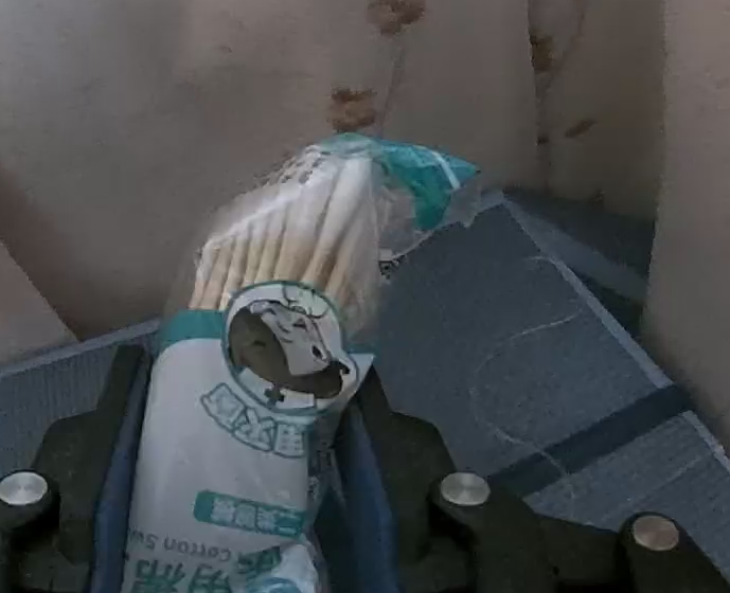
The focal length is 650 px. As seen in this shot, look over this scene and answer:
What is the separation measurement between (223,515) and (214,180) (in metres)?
0.137

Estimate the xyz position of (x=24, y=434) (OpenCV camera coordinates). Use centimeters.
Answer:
(-11.3, 5.1, 19.9)

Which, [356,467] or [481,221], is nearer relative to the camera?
[356,467]

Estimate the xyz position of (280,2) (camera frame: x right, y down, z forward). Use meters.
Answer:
(-0.021, -0.079, 0.162)

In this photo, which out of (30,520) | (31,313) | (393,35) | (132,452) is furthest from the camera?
(31,313)

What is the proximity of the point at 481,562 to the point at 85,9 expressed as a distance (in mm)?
157

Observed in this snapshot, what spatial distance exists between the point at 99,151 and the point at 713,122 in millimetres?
166

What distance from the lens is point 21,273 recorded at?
0.199m

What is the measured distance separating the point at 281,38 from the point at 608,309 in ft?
0.452

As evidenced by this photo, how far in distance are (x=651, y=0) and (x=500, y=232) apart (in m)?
0.103

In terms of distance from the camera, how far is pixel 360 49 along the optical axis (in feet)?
0.593

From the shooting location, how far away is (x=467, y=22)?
18.6 centimetres

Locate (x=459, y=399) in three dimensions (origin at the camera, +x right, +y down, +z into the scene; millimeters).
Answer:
(28, 31, 190)

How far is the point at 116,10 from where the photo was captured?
0.151m

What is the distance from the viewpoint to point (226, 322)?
9.7 cm

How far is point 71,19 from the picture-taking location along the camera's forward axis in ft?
0.486

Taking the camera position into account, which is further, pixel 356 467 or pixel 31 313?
pixel 31 313

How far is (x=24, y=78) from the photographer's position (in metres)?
0.154

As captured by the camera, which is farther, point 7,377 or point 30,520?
point 7,377

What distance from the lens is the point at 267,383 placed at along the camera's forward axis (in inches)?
3.73

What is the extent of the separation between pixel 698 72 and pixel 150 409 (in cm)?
12.4

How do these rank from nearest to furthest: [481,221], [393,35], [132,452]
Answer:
[132,452]
[393,35]
[481,221]

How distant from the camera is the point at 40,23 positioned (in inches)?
5.72
